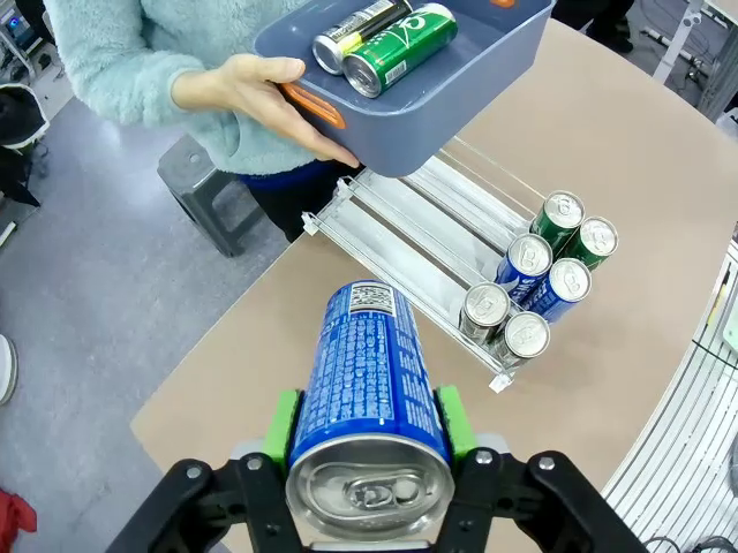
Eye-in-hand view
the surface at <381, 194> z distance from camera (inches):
25.4
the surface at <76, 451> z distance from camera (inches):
55.2
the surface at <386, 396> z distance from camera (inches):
4.6
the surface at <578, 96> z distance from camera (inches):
26.9
